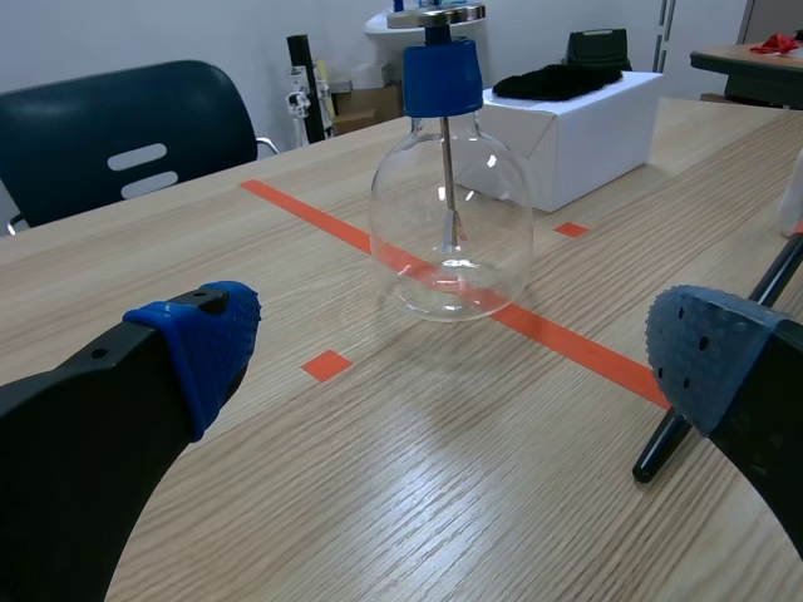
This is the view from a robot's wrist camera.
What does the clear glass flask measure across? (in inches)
Roughly 3 in
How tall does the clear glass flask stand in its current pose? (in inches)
Roughly 4 in
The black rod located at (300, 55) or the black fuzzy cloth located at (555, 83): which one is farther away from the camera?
The black rod
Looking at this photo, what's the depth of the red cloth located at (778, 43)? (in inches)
Roughly 33 in
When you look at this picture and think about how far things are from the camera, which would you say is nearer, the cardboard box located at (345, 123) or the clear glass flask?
The clear glass flask
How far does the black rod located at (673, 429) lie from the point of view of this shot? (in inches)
Roughly 8 in
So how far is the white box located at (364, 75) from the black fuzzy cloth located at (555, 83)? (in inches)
Roughly 95 in
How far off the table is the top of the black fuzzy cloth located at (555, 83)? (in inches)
Roughly 3 in
